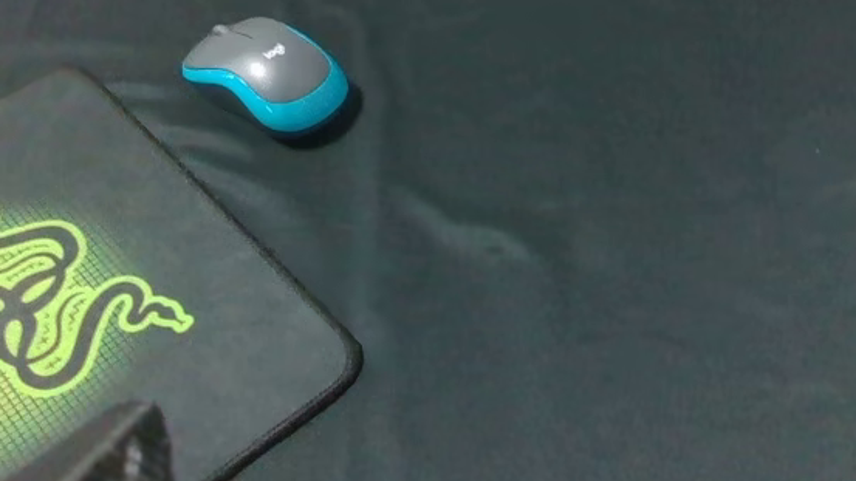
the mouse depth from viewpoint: 18 inches
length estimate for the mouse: 3 inches
